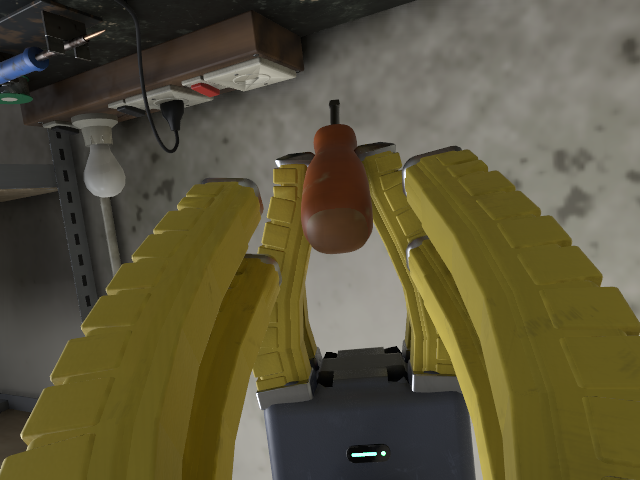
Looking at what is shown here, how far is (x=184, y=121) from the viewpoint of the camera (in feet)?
2.280

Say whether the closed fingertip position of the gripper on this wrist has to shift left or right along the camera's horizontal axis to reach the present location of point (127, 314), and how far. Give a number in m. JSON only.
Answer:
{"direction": "left", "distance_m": 0.045}

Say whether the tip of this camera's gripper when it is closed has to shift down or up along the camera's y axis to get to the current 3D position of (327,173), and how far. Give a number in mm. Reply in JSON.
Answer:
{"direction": "up", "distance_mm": 21}

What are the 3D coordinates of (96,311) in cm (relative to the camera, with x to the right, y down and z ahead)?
(-4.7, 1.5, 9.5)

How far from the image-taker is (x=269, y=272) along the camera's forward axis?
0.491 ft

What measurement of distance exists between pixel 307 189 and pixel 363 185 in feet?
0.064

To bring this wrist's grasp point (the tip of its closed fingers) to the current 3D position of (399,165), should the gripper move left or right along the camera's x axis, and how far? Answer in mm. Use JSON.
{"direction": "right", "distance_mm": 28}

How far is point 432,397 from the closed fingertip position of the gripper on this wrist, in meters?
0.093

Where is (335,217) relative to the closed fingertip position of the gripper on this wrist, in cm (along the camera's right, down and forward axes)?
(-0.1, -0.5, -0.3)

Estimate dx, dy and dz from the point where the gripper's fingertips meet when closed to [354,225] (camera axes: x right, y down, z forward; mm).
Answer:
(6, -2, -2)

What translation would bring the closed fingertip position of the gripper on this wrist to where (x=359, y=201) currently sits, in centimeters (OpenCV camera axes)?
(0.7, -1.0, -0.1)

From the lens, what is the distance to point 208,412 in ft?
0.354

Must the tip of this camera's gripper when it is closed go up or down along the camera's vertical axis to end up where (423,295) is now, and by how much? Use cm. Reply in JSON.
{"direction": "down", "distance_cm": 2.0}

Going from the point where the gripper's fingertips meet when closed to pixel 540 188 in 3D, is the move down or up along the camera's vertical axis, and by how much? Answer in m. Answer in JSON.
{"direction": "up", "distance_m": 0.054}

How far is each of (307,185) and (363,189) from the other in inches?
0.80

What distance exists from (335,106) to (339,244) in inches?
4.80

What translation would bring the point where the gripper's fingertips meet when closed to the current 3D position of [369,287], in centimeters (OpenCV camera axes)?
(6.0, 6.6, 45.0)

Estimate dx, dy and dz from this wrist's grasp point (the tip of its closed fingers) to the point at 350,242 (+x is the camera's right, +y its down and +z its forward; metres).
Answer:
(0.005, 0.003, 0.001)

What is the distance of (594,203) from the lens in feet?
1.546

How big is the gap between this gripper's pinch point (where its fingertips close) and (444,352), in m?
0.083
